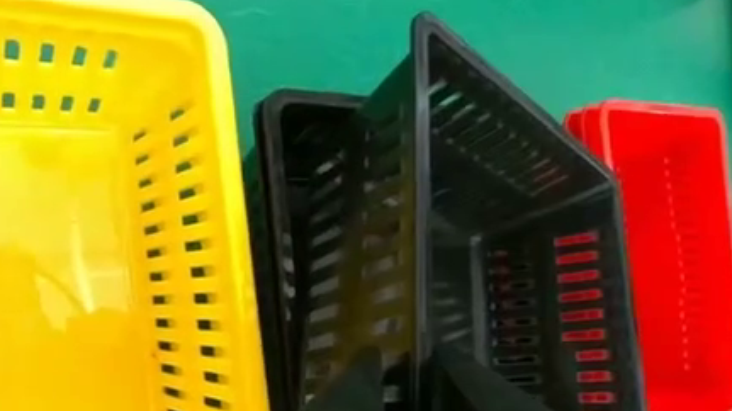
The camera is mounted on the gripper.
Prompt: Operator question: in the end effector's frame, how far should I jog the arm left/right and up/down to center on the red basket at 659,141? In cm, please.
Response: In gripper coordinates, pointing the fingers straight at the red basket at 659,141 calls for a shift of 14.2 cm right and 2.1 cm up.

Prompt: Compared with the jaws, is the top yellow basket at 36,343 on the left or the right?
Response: I'd say left.

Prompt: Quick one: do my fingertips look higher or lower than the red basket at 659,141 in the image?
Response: The fingertips are lower in the image.

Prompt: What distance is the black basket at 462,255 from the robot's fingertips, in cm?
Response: The fingertips are 11.8 cm from the black basket at 462,255.

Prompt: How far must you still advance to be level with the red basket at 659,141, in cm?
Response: 18.5 cm forward.

